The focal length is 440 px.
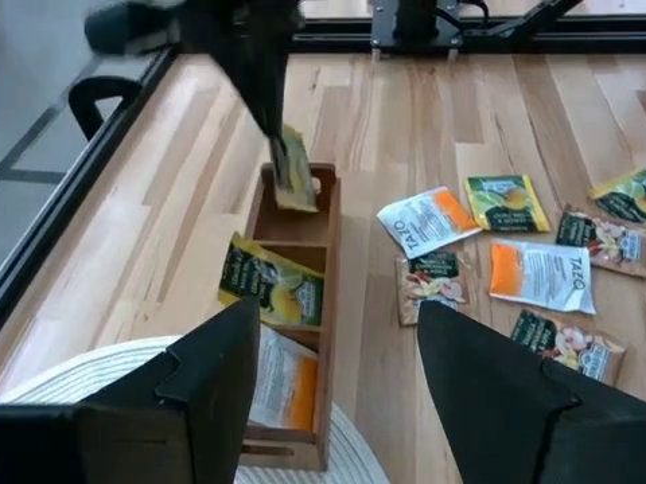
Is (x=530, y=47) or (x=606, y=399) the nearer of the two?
(x=606, y=399)

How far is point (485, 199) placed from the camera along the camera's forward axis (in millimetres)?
442

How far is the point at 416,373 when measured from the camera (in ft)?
1.10

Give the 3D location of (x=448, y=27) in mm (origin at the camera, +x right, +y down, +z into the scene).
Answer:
(179, -307, 629)

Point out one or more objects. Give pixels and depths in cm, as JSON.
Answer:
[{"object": "wooden box", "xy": [331, 285], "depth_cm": 34.4}]

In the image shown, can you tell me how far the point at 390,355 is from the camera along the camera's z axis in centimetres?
34.4

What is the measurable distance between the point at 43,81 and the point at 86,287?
2.49 m

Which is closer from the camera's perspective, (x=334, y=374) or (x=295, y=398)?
(x=295, y=398)

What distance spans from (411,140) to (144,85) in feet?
1.22

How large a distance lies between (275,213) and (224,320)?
1.121 feet

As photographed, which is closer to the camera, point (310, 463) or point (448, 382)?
point (448, 382)

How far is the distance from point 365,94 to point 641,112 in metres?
0.33

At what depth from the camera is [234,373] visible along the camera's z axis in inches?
3.06

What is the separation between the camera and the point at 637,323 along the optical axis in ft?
1.15

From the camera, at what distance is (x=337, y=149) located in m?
0.51

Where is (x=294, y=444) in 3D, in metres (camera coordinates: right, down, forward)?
(-0.017, 0.119, 0.255)

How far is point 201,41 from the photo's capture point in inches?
10.08

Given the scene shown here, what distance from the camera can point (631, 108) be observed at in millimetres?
526
